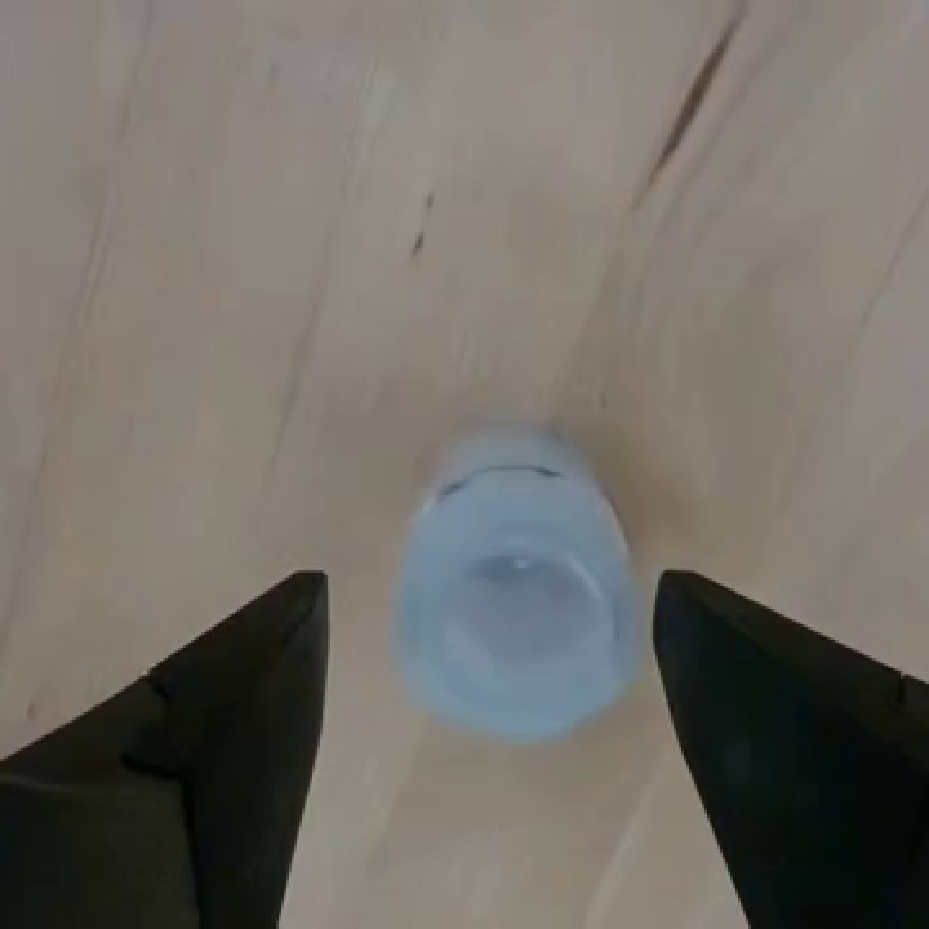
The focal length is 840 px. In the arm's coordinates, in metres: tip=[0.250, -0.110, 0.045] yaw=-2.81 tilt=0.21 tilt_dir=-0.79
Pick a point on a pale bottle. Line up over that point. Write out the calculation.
Pale bottle: at (514, 581)
Where the gripper would land: (489, 619)
Error right in the picture ≈ 0.003 m
Error up in the picture ≈ 0.006 m
Picture right, in the arm's axes = (cos(yaw), sin(yaw)) = (cos(-2.81), sin(-2.81)) = (-0.946, -0.326)
Picture up, in the arm's axes = (-sin(yaw), cos(yaw)) = (0.326, -0.946)
Move = error right × picture right + error up × picture up = 0.003 × (-0.946, -0.326) + 0.006 × (0.326, -0.946) = (-0.001, -0.007) m
New position = tip + move = (0.250, -0.110) + (-0.001, -0.007) = (0.249, -0.117) m
Distance to move = √((-0.001)² + (-0.007)²) = 0.007 m
Already lined up (within 0.02 m)? 0.007 < 0.02, so yes
